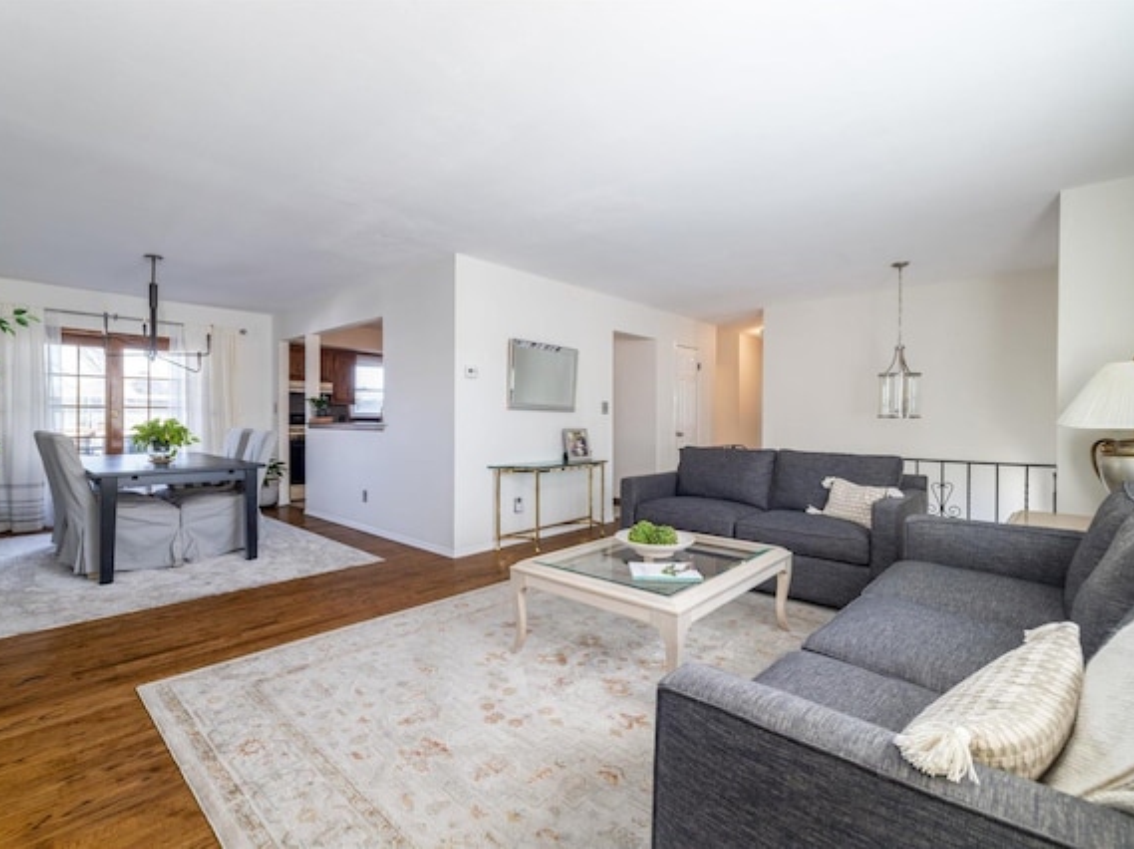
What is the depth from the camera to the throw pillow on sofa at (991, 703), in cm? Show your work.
Opposite edges: (904, 759), (1078, 627)
Actual size across the view ≈ 31.9 cm
Apparent size = √((1078 − 904)² + (759 − 627)²) = 218 px
Focal length ≈ 560 px
Distance from the camera = focal length × actual size / apparent size = 560 × 31.9 / 218 = 81.9 cm
